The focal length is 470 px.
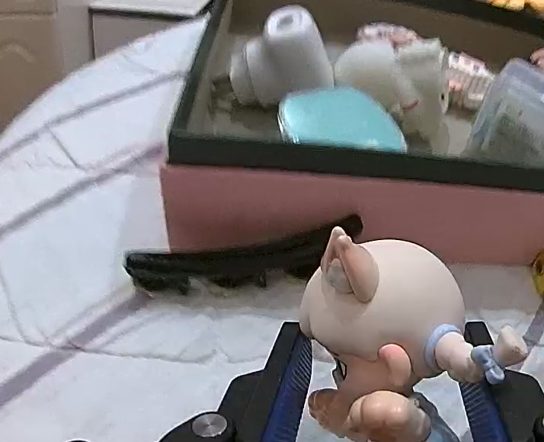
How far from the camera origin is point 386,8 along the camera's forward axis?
34.0cm

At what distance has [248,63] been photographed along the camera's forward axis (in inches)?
9.77

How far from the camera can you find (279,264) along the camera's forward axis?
0.18m

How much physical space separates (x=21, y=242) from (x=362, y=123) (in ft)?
0.54

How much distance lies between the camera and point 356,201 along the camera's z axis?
178mm

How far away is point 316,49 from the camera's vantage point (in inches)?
9.43

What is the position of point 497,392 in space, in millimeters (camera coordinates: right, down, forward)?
(44, 35, 82)

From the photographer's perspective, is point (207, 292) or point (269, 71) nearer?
point (207, 292)

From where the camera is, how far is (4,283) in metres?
0.17

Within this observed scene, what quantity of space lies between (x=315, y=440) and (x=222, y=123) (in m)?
0.17

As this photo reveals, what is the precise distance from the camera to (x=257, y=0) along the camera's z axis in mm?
336

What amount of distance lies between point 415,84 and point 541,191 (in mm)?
96

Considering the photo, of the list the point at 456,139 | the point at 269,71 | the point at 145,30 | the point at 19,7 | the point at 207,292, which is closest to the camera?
the point at 207,292

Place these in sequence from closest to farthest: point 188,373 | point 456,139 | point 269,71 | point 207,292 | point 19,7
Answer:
point 188,373 → point 207,292 → point 269,71 → point 456,139 → point 19,7

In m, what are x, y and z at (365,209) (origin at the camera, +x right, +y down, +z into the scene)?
(0.036, -0.004, 0.181)

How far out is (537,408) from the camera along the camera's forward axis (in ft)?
0.24

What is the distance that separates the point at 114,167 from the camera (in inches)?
8.98

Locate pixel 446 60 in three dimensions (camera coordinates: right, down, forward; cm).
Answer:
(9.5, -9.1, 24.0)

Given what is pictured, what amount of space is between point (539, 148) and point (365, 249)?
17.9cm

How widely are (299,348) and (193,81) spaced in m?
0.14

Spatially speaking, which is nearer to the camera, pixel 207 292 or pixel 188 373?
pixel 188 373

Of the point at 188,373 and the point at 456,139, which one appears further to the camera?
the point at 456,139

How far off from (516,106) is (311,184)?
0.13 meters
